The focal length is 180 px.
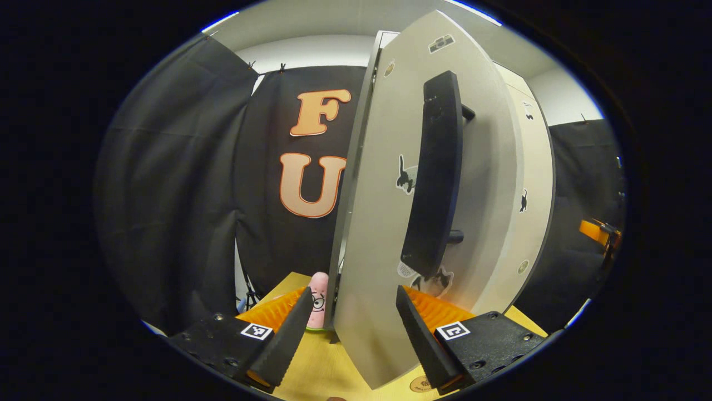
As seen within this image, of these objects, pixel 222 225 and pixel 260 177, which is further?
pixel 260 177

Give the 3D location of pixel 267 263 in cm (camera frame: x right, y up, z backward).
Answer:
(-41.6, -32.3, -72.4)

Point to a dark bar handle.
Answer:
[437,172]

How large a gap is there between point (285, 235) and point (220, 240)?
0.30m

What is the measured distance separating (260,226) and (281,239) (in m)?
0.12

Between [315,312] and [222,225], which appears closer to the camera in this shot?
[315,312]

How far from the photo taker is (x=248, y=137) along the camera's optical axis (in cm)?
67.7

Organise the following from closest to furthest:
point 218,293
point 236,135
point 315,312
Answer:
point 315,312
point 218,293
point 236,135

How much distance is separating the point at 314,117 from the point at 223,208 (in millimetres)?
601

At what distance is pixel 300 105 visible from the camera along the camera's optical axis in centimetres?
70.5

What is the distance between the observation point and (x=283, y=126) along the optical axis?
0.70 m

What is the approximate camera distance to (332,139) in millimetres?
691

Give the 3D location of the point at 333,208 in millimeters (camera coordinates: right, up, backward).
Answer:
(-86, -23, -697)

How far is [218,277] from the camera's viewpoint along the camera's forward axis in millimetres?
530

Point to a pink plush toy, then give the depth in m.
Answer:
(319,301), 0.366 m

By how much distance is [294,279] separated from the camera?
0.67 m

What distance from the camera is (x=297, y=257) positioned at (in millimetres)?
721

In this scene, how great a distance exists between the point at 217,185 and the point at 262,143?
0.30m

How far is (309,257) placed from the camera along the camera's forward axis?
718mm

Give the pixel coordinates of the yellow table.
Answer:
(328,373)
